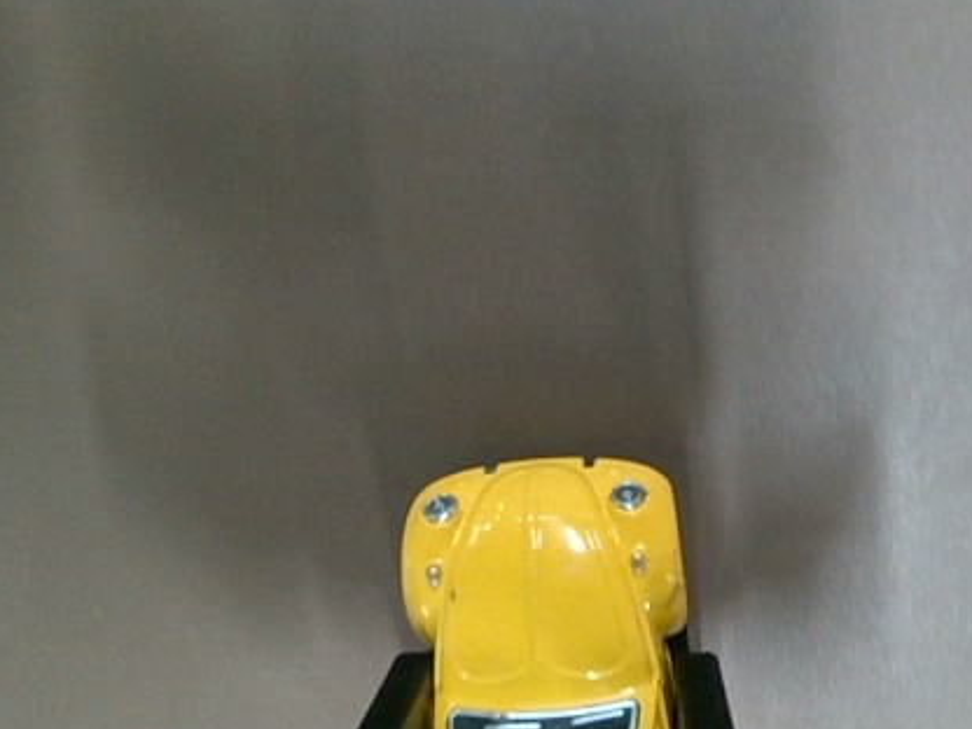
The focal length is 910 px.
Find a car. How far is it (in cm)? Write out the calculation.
Pixel: (543, 566)
Endpoints: (434, 691), (672, 689)
Size in the image = √((672 - 434)² + (691 - 689)²) = 238 px
Real size ≈ 3.5 cm
Distance = focal length × real size / size in the image = 910 × 3.5 / 238 = 13.4 cm
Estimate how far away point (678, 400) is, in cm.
15.9
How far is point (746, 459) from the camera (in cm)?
15.9
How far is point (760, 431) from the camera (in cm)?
15.8
